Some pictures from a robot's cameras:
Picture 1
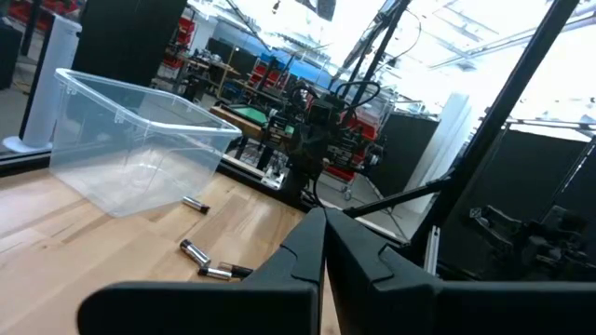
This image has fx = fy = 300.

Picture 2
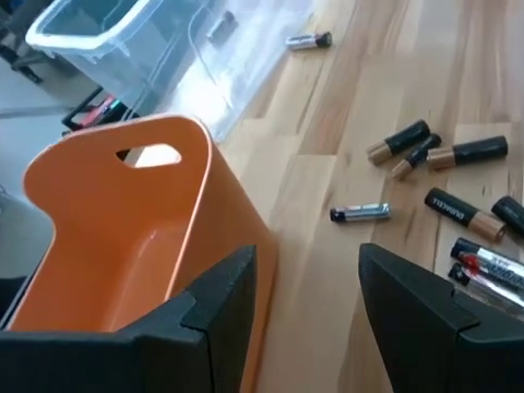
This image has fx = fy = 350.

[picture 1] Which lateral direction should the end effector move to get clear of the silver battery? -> right
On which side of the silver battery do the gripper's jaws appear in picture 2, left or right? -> left
